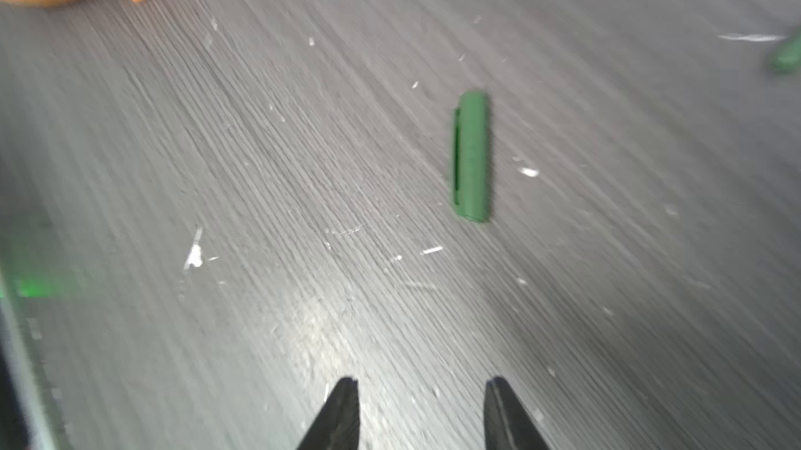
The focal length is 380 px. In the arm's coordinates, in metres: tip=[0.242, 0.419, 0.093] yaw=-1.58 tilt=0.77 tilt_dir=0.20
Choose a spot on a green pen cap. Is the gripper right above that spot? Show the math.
Green pen cap: pixel (472, 113)
Where the gripper would land: (464, 352)
Gap right in the image ≈ 0.007 m
Gap up in the image ≈ 0.100 m
Image right, in the arm's axes = (cos(yaw), sin(yaw)) = (cos(-1.58), sin(-1.58)) = (-0.009, -1.000)
Image up, in the arm's axes = (-sin(yaw), cos(yaw)) = (1.000, -0.009)
Move = gap right × image right + gap up × image up = 0.007 × (-0.009, -1.000) + 0.100 × (1.000, -0.009) = (0.100, -0.008) m
New position = tip + move = (0.242, 0.419) + (0.100, -0.008) = (0.342, 0.411) m
Length of the move = √(0.100² + (-0.008)²) = 0.100 m
Lined up (within 0.02 m)? 0.100 ≥ 0.02, so no
